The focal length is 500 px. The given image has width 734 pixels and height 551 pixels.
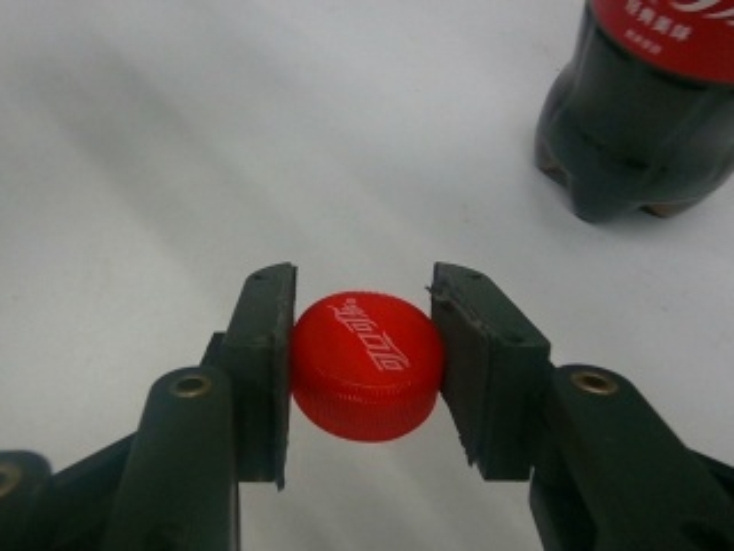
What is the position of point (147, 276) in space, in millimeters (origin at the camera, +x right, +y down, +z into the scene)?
(-80, 0, 175)

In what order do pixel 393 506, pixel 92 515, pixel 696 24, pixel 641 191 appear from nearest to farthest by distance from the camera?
pixel 92 515 → pixel 696 24 → pixel 393 506 → pixel 641 191

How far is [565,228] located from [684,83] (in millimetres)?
64

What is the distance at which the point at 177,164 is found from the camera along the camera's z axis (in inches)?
7.93

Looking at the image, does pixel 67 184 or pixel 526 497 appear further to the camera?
pixel 67 184

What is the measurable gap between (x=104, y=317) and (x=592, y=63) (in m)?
0.175

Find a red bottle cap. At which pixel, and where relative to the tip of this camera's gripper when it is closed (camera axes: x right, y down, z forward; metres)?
(365,366), offset (0.002, 0.009, -0.027)

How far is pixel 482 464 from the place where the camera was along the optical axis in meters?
0.081

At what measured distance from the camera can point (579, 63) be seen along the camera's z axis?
0.515ft

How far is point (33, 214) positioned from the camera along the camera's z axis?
0.619 ft

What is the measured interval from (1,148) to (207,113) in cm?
9.4

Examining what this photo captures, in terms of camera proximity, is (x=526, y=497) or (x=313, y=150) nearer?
(x=526, y=497)

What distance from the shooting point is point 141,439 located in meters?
0.057

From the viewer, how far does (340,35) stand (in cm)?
24.1

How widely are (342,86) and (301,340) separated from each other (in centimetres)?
16.6

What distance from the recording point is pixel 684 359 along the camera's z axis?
163 mm

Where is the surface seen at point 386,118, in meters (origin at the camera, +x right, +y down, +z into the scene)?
(0.008, -0.067, 0.213)

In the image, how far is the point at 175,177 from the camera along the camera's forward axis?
0.198 metres
